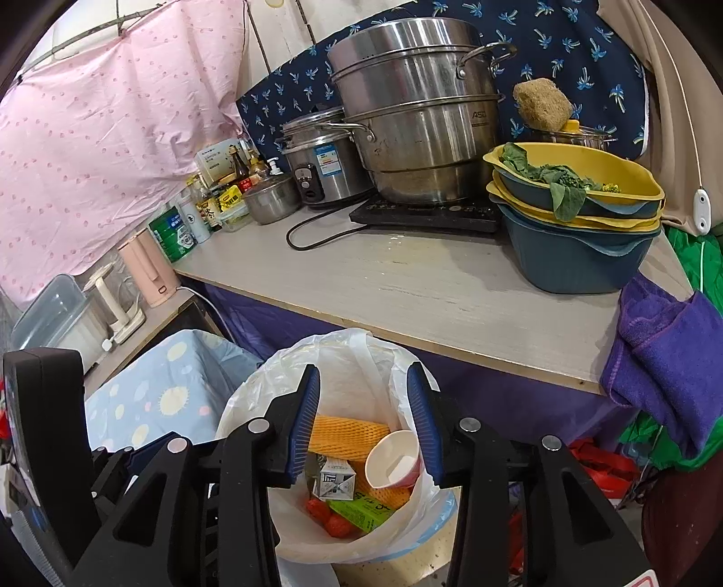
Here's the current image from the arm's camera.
How far apart, point to point, are pixel (473,220) and pixel (349,168), in inches?
15.2 inches
Find the depth of pixel (407,524). (Unit: inches)
6.0 inches
Which of pixel (470,266) and pixel (377,486) is at the greater distance from the camera?
pixel (470,266)
Please tell me the depth of pixel (165,314) as seen from the camera. (Unit: inches)
26.6 inches
Depth of pixel (473,220) from the viewer, in inches?
14.6 inches
As seen in the photo, which lies farther from the camera: pixel (429,458) or pixel (349,168)?
pixel (349,168)
